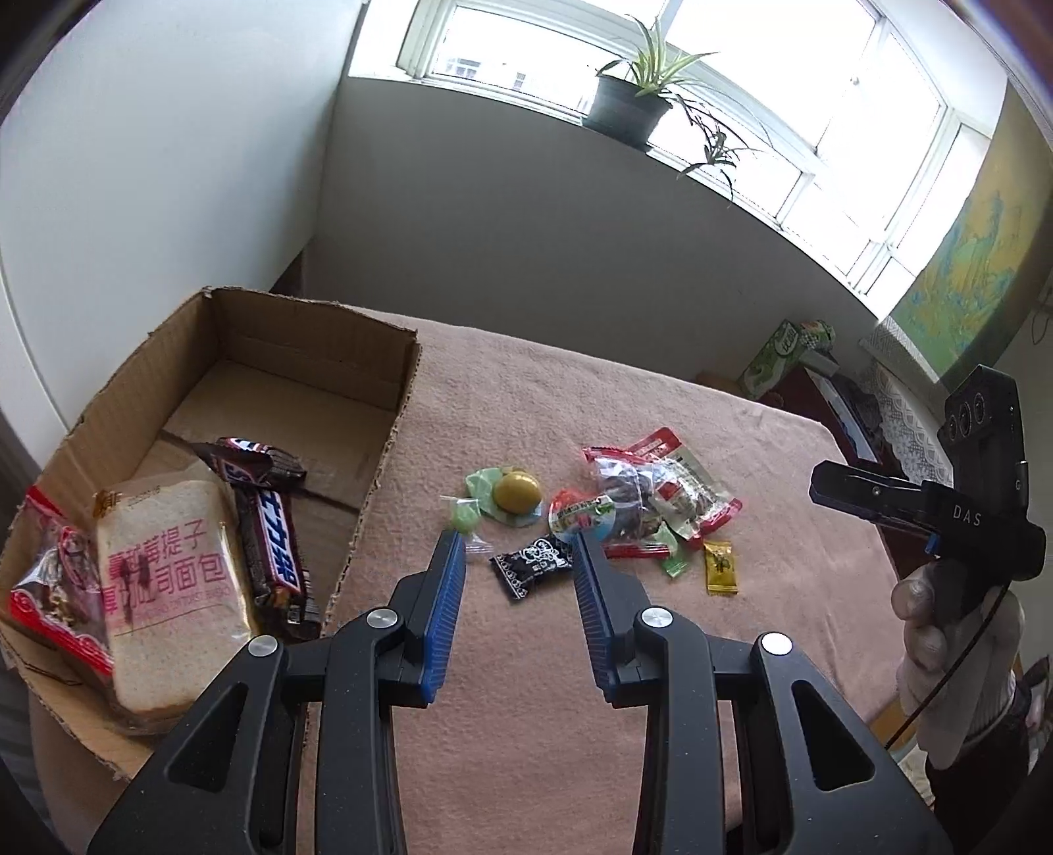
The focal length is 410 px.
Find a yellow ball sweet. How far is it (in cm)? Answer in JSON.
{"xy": [518, 492], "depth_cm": 24.2}
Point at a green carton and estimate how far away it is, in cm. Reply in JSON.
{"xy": [782, 354], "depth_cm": 88.8}
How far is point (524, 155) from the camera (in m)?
0.578
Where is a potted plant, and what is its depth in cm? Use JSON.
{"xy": [626, 113], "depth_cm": 52.6}
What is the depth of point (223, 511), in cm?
14.2
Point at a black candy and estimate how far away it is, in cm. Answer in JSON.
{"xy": [530, 565], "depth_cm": 21.9}
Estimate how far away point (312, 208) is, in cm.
56.7
